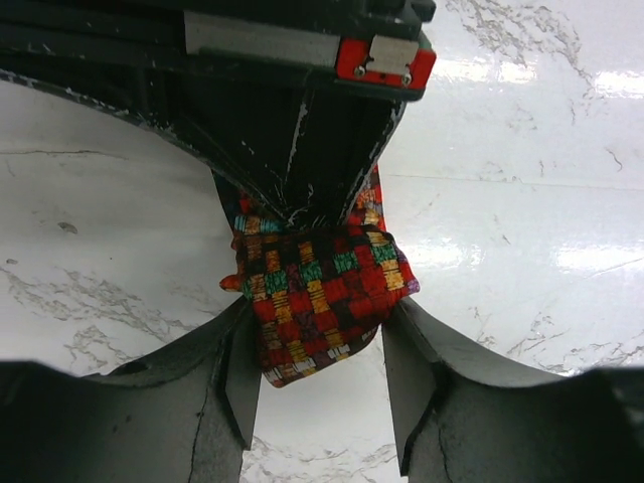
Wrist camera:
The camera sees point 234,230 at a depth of 6.1 inches.
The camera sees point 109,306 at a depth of 6.7 inches.
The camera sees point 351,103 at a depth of 4.2 inches.
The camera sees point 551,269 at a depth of 7.5 inches.
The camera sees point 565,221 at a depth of 7.3 inches.
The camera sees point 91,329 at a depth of 6.8 inches.
